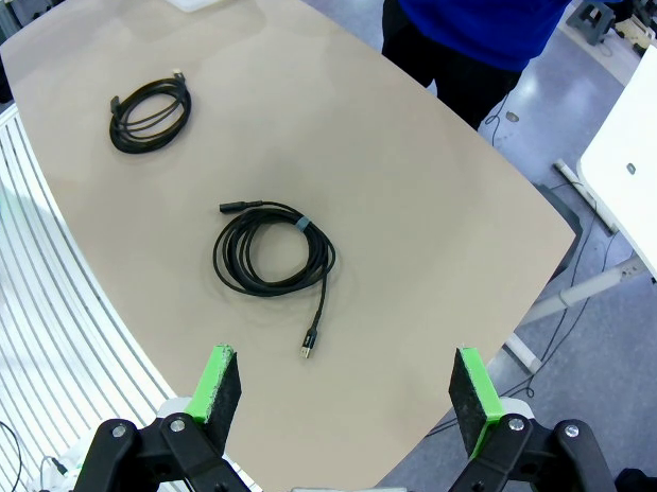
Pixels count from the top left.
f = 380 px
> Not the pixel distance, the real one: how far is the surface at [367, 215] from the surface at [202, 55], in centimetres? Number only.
42.0
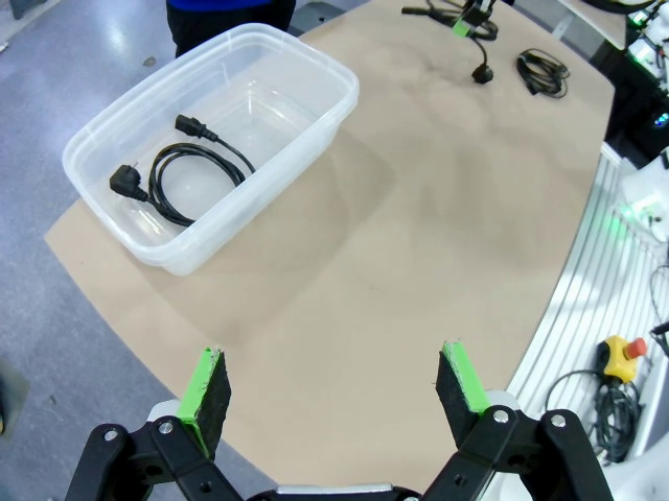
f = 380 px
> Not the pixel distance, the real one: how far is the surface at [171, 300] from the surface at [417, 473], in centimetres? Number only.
35.0
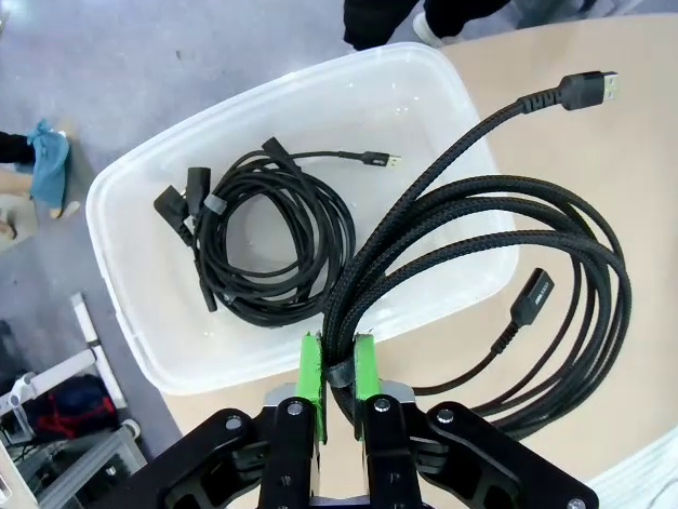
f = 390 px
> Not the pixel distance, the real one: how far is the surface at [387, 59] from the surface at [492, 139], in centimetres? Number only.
16.7
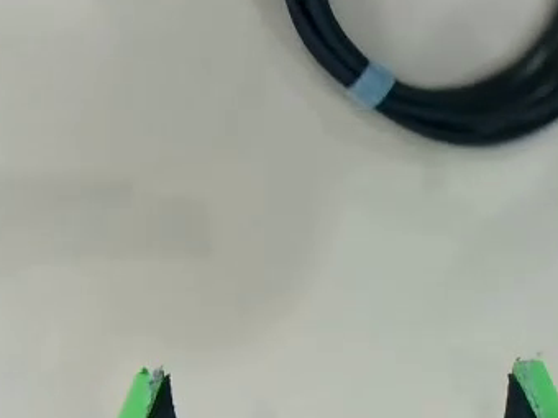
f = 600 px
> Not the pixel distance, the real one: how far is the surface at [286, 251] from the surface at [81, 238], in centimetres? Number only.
8.1
